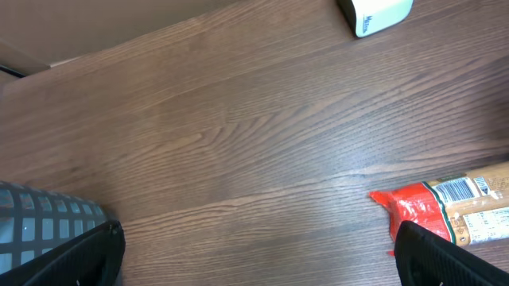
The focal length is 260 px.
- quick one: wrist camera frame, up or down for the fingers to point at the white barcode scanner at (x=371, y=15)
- Up
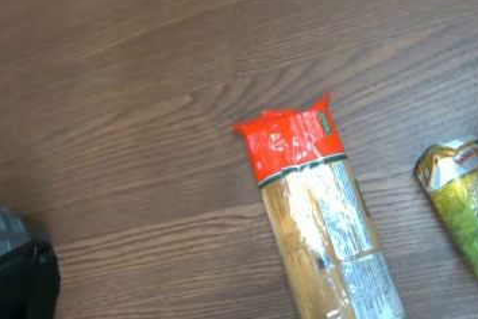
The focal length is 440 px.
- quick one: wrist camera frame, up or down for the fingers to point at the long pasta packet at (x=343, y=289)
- Down
